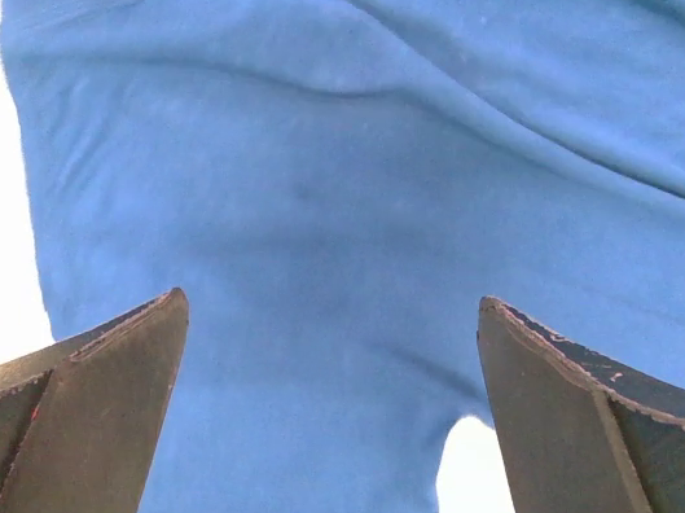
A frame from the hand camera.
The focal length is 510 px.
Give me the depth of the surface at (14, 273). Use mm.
225 mm
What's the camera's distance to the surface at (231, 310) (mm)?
249 mm
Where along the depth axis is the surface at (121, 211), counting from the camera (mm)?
229 mm
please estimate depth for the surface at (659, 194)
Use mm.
288 mm
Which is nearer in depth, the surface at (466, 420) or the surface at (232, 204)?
the surface at (232, 204)
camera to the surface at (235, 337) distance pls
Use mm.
253 mm
